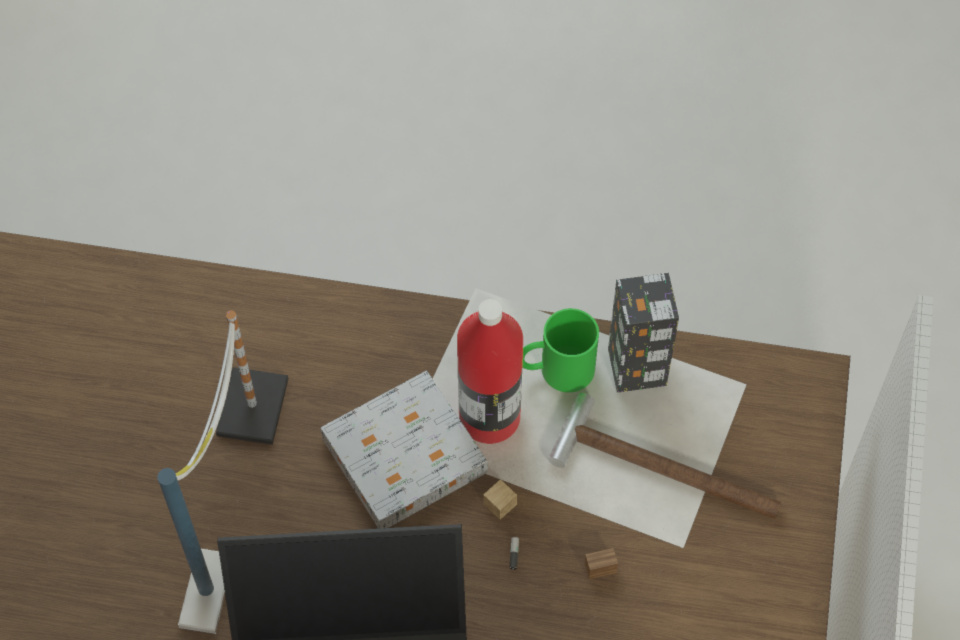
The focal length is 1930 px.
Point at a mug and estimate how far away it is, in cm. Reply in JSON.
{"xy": [567, 350], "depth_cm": 278.7}
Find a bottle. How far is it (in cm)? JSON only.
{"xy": [490, 373], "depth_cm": 253.0}
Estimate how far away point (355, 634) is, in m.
2.563
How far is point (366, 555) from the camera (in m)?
2.478
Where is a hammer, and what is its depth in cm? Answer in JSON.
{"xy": [649, 460], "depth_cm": 268.0}
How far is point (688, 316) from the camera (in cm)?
351.5
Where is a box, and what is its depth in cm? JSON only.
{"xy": [404, 450], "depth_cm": 267.2}
